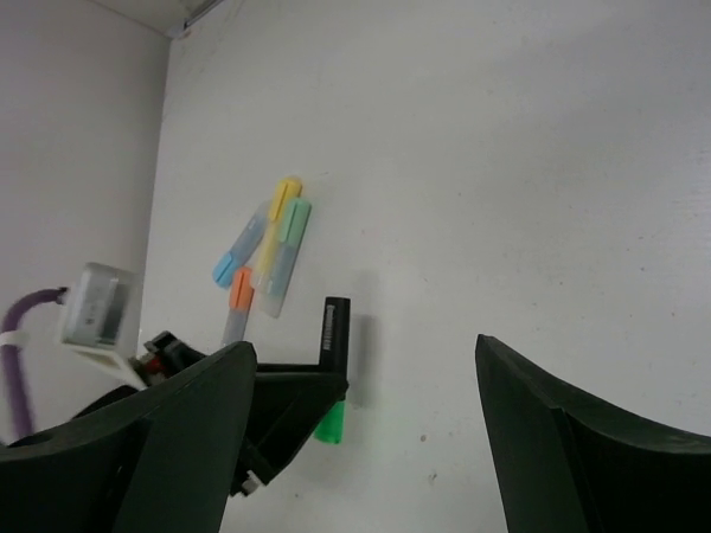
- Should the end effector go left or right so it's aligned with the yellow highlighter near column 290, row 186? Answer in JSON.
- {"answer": "left"}
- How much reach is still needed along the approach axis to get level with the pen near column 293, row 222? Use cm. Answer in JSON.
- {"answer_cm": 25.0}
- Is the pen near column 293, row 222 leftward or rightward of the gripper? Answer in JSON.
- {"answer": "left"}
